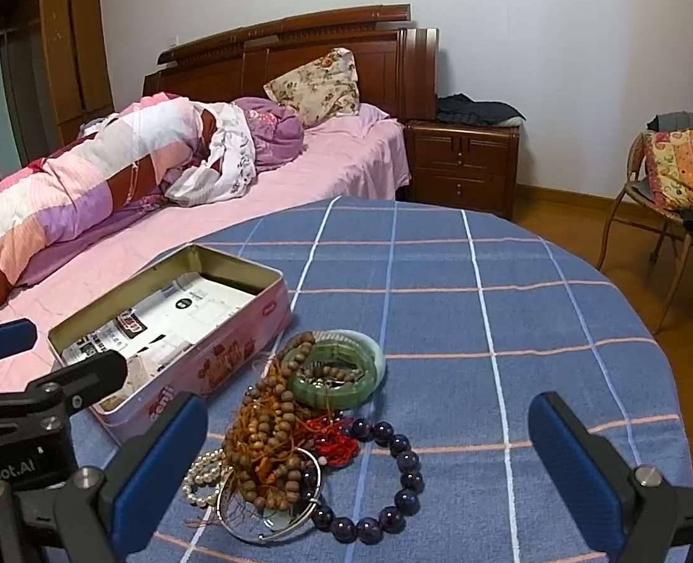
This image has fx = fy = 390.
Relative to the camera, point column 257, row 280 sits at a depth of 0.37 metres.
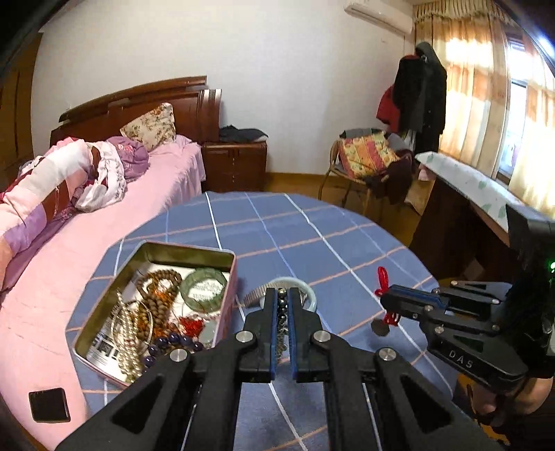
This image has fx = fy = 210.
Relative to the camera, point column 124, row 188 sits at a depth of 0.79 metres.
